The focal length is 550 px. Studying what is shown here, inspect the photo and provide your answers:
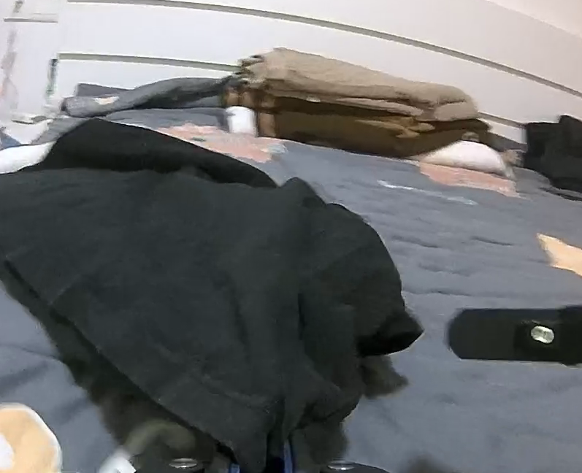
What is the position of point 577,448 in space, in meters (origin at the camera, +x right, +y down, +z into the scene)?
(0.162, 0.112, 0.257)

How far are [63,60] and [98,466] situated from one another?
4.494 ft

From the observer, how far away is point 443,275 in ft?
1.67

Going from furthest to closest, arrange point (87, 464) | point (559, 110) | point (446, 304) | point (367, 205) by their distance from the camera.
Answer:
point (559, 110) > point (367, 205) > point (446, 304) > point (87, 464)

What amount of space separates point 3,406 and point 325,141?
3.262ft

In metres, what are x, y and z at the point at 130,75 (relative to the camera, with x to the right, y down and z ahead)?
(-0.412, -0.430, 1.347)

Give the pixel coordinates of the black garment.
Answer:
(177, 263)

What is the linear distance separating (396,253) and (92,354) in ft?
1.17

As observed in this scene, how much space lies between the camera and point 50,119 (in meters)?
1.17

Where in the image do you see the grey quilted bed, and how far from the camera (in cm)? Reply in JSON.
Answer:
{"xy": [506, 410], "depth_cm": 28.3}

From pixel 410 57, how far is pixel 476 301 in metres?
1.15

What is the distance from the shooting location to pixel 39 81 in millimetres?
1378

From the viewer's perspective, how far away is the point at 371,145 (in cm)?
115.9

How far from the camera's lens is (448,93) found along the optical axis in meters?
1.28

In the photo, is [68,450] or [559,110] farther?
[559,110]

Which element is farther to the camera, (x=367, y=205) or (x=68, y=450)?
(x=367, y=205)

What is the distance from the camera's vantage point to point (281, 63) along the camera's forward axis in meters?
1.13

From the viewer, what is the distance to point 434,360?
330mm

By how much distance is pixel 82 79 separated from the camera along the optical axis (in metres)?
1.33
